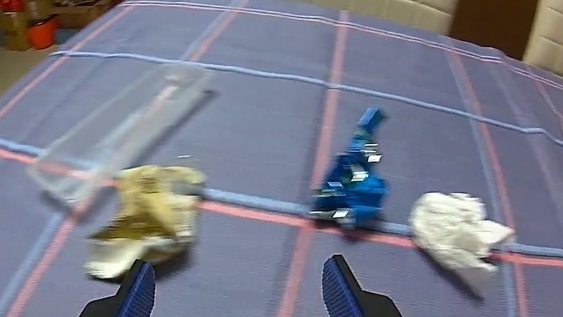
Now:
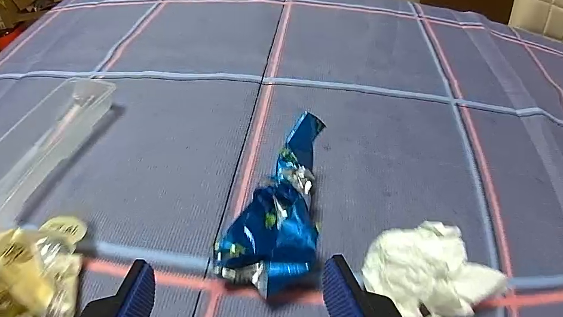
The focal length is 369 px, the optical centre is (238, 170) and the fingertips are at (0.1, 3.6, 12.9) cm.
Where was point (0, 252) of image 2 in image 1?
[133, 183]
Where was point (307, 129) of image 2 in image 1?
[376, 119]
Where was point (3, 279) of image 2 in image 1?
[140, 202]
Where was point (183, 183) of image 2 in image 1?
[272, 152]
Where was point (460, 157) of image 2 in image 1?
[478, 156]
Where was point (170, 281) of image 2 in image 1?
[269, 219]
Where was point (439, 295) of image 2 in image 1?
[467, 234]
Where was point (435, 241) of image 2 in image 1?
[464, 202]
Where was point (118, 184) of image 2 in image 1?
[219, 148]
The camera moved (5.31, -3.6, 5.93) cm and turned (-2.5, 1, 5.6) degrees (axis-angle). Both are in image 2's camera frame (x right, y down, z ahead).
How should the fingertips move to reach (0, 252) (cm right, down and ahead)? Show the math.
Match in image 1: (133, 183)
Lens distortion: too large to triangulate
Estimated depth: about 15.4 cm
Right of the camera: about -12.0 cm
Down from the camera: about 4.1 cm
From the fingertips = (right, down, depth) - fingertips = (-12.0, 4.1, 15.4) - (0.1, 3.6, 12.9) = (-12.1, 0.5, 2.5) cm
Between the fingers? no
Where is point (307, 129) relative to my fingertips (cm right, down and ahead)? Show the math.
Match in image 1: (376, 119)
Lens distortion: too large to triangulate
Estimated depth: about 19.7 cm
Right of the camera: about 3.8 cm
Down from the camera: about -2.3 cm
From the fingertips = (right, down, depth) - fingertips = (3.8, -2.3, 19.7) - (0.1, 3.6, 12.9) = (3.7, -5.9, 6.8) cm
Between the fingers? no
